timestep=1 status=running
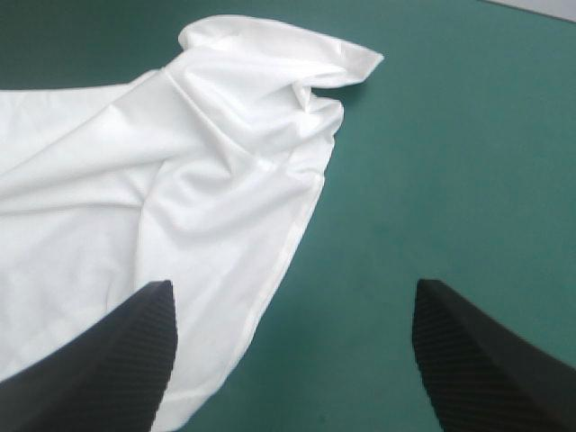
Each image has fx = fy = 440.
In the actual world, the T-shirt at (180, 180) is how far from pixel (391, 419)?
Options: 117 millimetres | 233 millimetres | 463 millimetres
233 millimetres
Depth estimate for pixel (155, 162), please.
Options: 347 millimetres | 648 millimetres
347 millimetres
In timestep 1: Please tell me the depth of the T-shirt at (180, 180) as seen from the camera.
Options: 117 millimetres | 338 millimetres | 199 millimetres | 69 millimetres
338 millimetres
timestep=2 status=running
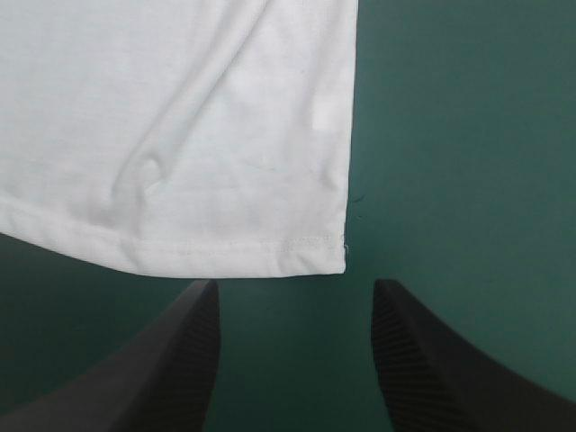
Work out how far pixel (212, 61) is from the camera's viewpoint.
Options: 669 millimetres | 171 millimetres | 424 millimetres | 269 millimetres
269 millimetres
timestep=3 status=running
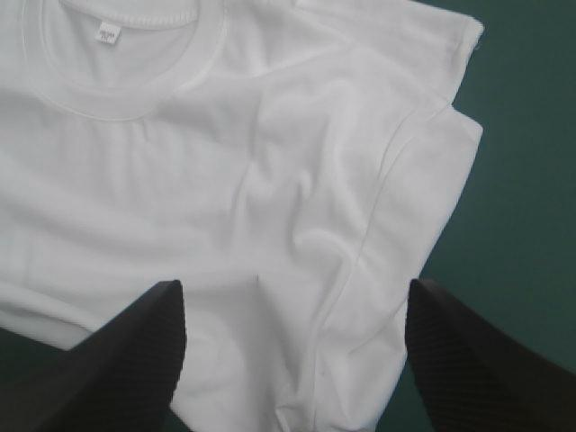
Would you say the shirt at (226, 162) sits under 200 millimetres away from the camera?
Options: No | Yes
No
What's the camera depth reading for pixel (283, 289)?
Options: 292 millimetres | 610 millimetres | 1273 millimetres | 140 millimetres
292 millimetres
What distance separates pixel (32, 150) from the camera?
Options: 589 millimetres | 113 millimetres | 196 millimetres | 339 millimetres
339 millimetres
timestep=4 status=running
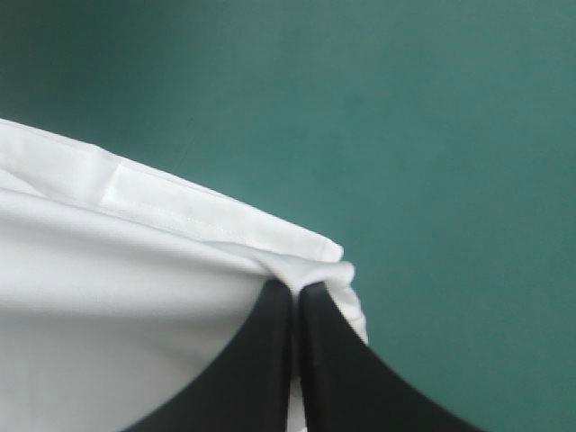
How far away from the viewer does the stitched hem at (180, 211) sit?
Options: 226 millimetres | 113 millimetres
226 millimetres
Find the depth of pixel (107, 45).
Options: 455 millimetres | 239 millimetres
239 millimetres
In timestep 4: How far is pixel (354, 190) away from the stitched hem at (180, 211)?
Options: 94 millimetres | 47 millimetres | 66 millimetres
94 millimetres
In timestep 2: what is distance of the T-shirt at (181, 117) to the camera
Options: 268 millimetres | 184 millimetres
268 millimetres
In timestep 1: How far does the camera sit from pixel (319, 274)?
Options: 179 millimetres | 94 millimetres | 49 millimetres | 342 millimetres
342 millimetres
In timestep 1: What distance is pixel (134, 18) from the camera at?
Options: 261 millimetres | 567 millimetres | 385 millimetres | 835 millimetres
385 millimetres
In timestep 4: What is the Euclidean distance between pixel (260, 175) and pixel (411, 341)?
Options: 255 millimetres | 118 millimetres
118 millimetres
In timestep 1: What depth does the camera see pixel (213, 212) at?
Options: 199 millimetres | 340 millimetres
340 millimetres
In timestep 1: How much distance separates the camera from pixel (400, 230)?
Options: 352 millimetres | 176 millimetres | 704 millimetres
352 millimetres
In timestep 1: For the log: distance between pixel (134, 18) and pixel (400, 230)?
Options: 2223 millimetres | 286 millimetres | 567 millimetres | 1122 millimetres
286 millimetres
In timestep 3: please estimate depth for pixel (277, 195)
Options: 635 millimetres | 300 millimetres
300 millimetres
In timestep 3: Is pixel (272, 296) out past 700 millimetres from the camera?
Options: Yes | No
No
